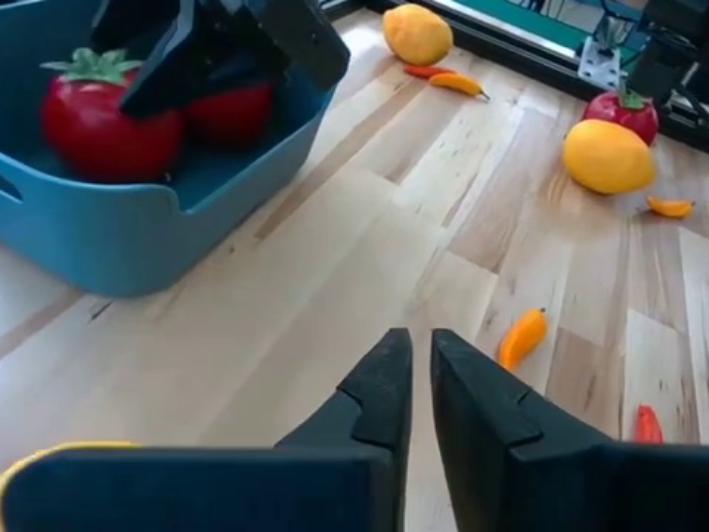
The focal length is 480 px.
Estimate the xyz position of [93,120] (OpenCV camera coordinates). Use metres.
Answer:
(-0.126, -0.071, 0.238)

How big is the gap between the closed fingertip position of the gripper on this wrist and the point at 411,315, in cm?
16.0

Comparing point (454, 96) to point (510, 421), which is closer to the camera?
point (510, 421)

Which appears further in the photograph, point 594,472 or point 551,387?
point 551,387

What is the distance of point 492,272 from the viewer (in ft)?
1.010

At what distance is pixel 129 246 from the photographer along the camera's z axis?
201mm

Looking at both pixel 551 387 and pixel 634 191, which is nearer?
pixel 551 387

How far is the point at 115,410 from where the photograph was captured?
0.198 metres

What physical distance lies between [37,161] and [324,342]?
0.195 meters

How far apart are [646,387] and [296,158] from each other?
0.822 ft

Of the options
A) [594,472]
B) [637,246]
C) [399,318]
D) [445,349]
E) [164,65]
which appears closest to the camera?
[594,472]

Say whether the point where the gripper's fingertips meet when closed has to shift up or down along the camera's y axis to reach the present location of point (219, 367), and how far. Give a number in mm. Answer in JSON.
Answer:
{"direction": "down", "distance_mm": 26}

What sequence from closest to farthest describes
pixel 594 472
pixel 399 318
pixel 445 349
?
pixel 594 472 → pixel 445 349 → pixel 399 318

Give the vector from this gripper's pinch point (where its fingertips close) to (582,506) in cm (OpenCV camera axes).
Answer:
(0.4, 0.2, -6.7)

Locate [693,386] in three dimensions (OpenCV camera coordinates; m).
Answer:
(0.203, 0.072, 0.273)

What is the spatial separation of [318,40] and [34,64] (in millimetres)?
177

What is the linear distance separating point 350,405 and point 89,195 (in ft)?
0.483

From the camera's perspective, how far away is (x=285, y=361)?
0.756 ft

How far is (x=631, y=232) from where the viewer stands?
37.8 centimetres

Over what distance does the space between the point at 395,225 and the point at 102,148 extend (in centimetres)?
17.3

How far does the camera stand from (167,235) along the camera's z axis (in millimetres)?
209

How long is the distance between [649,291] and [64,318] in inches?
14.12

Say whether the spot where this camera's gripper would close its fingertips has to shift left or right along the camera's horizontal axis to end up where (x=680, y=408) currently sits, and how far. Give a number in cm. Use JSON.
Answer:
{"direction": "right", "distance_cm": 16.9}

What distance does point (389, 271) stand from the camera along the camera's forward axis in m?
0.289

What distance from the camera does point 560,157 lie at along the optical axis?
445 millimetres

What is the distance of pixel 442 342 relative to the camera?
9.6 centimetres

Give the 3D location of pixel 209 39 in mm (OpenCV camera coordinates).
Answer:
(-63, -99, 213)
